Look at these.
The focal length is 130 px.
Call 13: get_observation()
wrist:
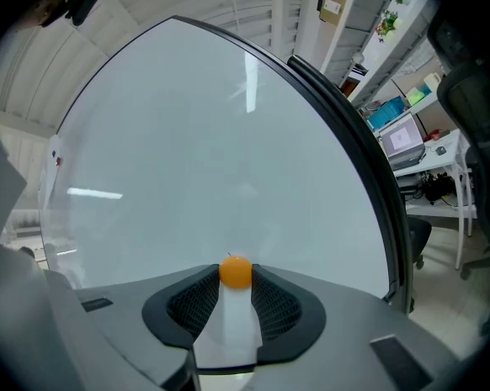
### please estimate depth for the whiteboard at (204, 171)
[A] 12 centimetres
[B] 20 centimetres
A

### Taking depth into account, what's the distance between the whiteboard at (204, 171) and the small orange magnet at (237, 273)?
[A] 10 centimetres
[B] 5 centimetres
A

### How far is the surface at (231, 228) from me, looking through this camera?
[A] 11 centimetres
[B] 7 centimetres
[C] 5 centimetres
A

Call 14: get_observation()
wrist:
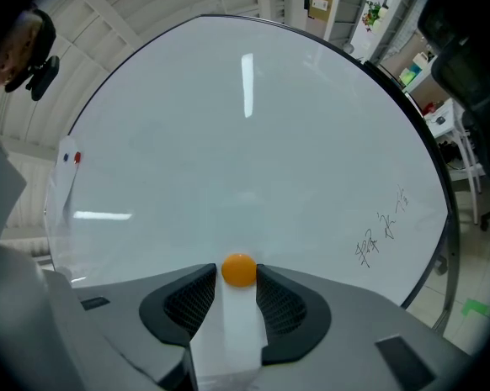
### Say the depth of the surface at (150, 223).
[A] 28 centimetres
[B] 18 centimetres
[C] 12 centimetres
C

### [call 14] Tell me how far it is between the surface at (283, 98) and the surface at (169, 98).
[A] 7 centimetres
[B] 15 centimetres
B

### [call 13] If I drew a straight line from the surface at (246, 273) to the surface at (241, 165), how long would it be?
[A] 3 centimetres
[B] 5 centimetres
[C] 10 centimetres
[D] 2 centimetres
C

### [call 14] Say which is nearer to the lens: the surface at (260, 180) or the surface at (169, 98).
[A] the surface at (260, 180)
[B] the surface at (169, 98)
A

